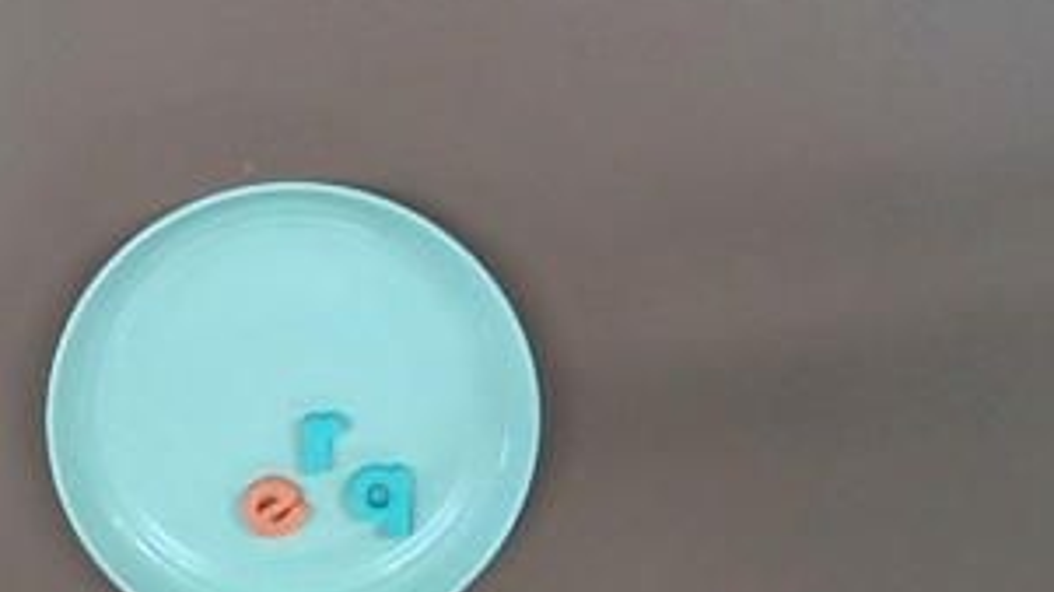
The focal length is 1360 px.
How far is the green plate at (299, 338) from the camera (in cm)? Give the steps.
True span ≈ 19.8 cm
Edges: (47, 418), (537, 418)
Span in pixels = 537 − 47 = 490 px
Distance = focal length × true span ÷ span in pixels = 1360 × 19.8 ÷ 490 = 55.0 cm
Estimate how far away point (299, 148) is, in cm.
55.3
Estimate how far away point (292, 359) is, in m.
0.564
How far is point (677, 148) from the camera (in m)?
0.558
